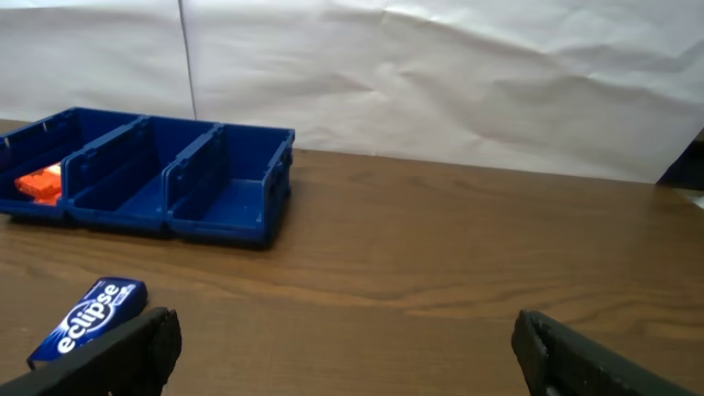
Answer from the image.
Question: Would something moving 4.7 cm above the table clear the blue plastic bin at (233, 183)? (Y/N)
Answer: N

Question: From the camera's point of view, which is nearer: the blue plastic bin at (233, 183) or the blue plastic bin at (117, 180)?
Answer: the blue plastic bin at (117, 180)

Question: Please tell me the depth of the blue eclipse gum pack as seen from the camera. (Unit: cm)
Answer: 27.3 cm

